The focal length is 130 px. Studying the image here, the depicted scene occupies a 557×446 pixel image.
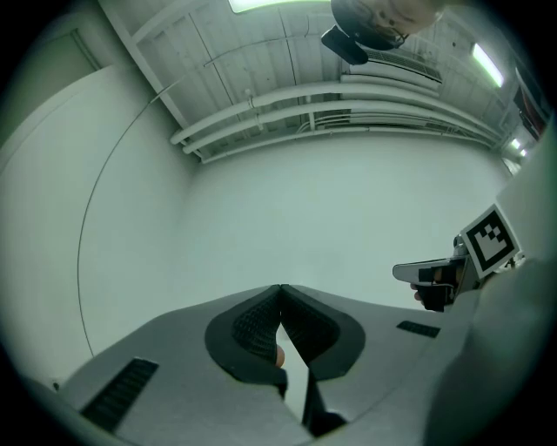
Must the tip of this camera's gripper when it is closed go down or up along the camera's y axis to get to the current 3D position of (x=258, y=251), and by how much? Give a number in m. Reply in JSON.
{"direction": "down", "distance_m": 0.159}

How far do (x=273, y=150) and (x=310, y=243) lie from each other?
1147 millimetres

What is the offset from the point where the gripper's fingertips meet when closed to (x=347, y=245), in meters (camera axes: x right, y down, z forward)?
(0.452, 0.105, 0.704)

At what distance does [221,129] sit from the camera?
1.175 m

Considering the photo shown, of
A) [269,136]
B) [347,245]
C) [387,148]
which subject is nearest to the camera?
[347,245]

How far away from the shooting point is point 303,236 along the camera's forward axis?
89.8 centimetres

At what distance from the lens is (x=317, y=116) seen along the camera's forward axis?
1.233 m

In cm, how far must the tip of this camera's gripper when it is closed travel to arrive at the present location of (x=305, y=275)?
74.6

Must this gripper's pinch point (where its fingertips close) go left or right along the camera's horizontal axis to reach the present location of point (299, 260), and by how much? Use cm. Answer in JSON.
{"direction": "right", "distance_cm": 12.8}

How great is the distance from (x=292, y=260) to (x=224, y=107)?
1899 mm

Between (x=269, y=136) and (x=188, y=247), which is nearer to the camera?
(x=188, y=247)

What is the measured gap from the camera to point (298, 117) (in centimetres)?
149.0

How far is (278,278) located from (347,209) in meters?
0.703

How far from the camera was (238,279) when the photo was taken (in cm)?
85.1

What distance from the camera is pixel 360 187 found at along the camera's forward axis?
3.228ft

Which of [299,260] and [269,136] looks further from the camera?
[269,136]

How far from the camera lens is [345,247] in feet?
2.653

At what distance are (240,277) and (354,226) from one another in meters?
0.878

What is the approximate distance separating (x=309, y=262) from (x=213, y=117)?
5.133 ft

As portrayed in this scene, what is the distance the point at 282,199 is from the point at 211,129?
1.534 m

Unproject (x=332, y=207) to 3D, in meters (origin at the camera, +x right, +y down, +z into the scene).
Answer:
(0.403, -0.106, 0.954)

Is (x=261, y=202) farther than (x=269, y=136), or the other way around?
(x=269, y=136)

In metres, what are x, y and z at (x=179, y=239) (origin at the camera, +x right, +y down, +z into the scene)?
(-0.993, 0.176, 1.126)

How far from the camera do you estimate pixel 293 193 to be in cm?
107.7

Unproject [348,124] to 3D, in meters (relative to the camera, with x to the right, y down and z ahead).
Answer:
(0.836, -1.173, 1.254)

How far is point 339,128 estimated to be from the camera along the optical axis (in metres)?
1.204

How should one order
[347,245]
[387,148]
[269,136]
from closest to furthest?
[347,245], [387,148], [269,136]
